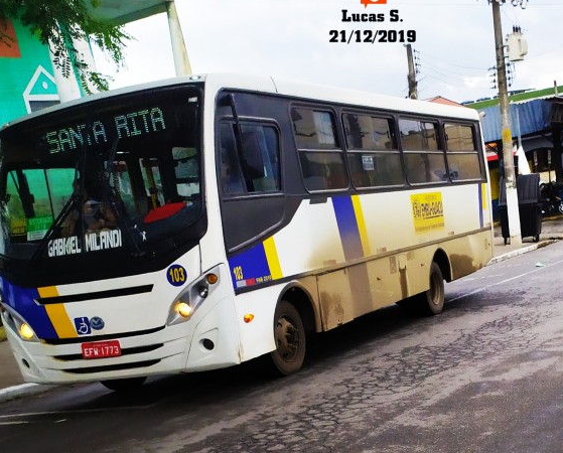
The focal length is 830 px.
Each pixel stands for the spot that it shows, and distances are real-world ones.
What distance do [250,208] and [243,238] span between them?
13.0 inches

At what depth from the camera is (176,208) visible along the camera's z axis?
725 centimetres

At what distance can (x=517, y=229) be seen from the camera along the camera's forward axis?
25.8 meters

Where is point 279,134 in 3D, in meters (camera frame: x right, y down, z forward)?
(-0.02, -0.95, 8.57)

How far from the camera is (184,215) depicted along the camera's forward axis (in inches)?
284

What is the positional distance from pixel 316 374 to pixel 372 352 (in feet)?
4.15

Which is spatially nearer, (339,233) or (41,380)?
(41,380)

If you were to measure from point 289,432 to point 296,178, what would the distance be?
10.8ft

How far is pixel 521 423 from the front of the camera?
574cm

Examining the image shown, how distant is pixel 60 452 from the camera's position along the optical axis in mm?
6309

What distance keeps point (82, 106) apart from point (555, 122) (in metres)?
36.3

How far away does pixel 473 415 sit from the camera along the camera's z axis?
6.05m

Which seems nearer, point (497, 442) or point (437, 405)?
point (497, 442)

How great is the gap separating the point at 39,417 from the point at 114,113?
3.13 metres

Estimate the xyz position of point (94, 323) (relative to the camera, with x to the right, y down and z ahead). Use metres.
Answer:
(-1.65, 0.86, 7.30)

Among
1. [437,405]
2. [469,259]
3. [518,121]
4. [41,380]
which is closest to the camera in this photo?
[437,405]

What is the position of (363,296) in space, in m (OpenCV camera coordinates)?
(0.96, 0.82, 9.76)

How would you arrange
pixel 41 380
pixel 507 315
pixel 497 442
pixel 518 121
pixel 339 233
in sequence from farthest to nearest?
pixel 518 121
pixel 507 315
pixel 339 233
pixel 41 380
pixel 497 442

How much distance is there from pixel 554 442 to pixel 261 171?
12.5ft

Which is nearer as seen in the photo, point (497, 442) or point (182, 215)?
point (497, 442)

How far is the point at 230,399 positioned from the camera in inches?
299

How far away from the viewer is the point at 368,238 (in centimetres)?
1005

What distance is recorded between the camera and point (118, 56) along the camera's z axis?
10159 mm
